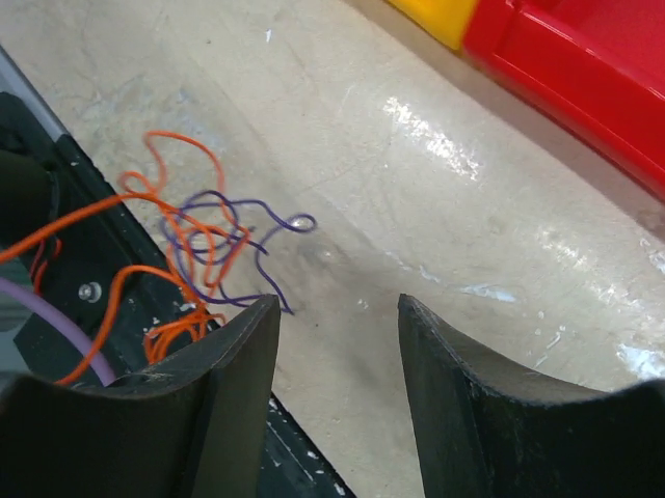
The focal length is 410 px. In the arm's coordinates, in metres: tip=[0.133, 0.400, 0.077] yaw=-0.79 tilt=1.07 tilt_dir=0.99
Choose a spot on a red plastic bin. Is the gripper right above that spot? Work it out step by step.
Red plastic bin: pixel (585, 59)
Going straight down, the gripper lands at: (382, 308)
Gap right in the picture ~ 0.089 m
Gap up in the picture ~ 0.086 m
Picture right, in the arm's axes = (cos(yaw), sin(yaw)) = (cos(-0.79), sin(-0.79)) = (0.704, -0.710)
Picture up, in the arm's axes = (-sin(yaw), cos(yaw)) = (0.710, 0.704)
Move = gap right * picture right + gap up * picture up = 0.089 * (0.704, -0.710) + 0.086 * (0.710, 0.704) = (0.124, -0.003) m
Target = tip + move = (0.133, 0.400) + (0.124, -0.003) = (0.257, 0.397) m
Distance to move = sqrt(0.124**2 + (-0.003)**2) = 0.124 m
Lined up (within 0.02 m)? 0.124 >= 0.02, so no
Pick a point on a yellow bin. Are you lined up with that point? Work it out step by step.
Yellow bin: pixel (444, 18)
Going straight down, the gripper lands at: (382, 308)
Gap right in the picture ~ 0.040 m
Gap up in the picture ~ 0.120 m
Picture right, in the arm's axes = (cos(yaw), sin(yaw)) = (cos(-0.79), sin(-0.79)) = (0.704, -0.710)
Picture up, in the arm's axes = (-sin(yaw), cos(yaw)) = (0.710, 0.704)
Move = gap right * picture right + gap up * picture up = 0.040 * (0.704, -0.710) + 0.120 * (0.710, 0.704) = (0.113, 0.056) m
Target = tip + move = (0.133, 0.400) + (0.113, 0.056) = (0.246, 0.456) m
Distance to move = sqrt(0.113**2 + 0.056**2) = 0.126 m
Lined up (within 0.02 m)? 0.126 >= 0.02, so no
